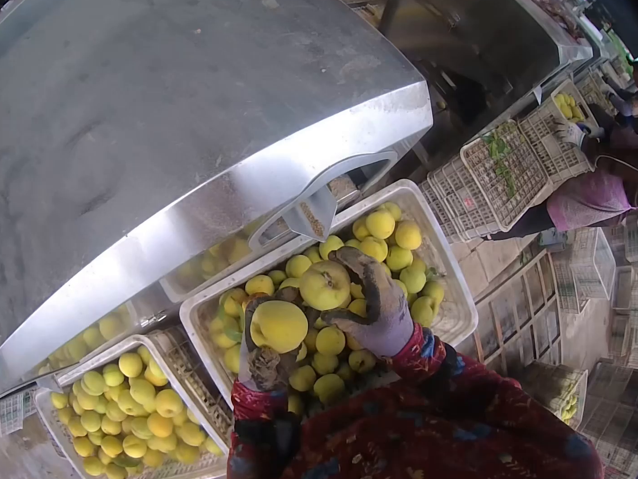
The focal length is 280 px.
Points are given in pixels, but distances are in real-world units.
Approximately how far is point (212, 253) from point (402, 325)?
383 mm

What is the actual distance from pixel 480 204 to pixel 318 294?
3.044 ft

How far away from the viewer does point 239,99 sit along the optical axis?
19.4 cm

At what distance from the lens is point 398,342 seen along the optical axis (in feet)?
1.01

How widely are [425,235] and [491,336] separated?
1458mm

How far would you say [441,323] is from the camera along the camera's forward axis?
24.67 inches

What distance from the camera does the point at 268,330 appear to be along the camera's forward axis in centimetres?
28.0

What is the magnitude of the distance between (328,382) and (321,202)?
0.37 metres

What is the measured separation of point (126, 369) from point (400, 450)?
592mm

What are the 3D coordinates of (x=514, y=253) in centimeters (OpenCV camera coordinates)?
(129.5, 6.7, 149.1)

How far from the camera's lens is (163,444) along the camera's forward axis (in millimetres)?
458

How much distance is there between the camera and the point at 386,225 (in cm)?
56.3

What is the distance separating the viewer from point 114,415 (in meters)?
0.46

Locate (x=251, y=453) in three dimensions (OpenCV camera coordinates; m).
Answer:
(-0.082, 0.293, 0.290)

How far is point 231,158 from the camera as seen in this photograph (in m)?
0.19

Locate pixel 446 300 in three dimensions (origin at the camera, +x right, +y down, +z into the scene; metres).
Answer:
(0.312, 0.142, 0.613)

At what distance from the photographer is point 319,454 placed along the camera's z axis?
273 mm

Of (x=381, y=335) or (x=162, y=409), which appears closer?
(x=381, y=335)

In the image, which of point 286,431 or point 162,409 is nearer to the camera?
point 286,431

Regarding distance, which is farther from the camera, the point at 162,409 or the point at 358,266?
the point at 162,409

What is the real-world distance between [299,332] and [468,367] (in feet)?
0.80
